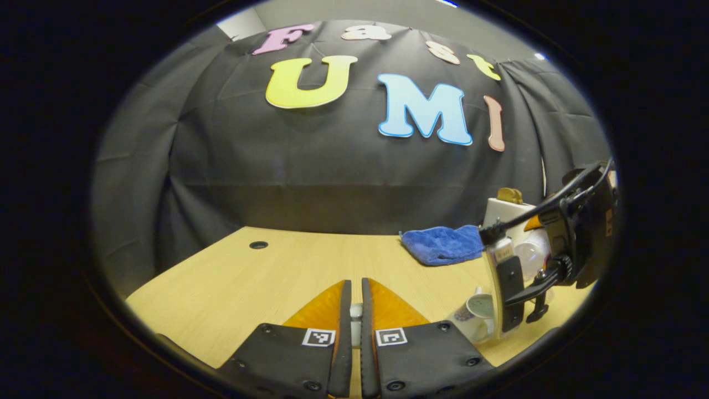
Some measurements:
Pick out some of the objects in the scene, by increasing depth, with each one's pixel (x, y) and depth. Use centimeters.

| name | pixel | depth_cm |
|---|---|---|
| blue towel | [436, 246] | 44.6 |
| yellow letter U | [282, 91] | 45.6 |
| blue letter M | [445, 101] | 51.3 |

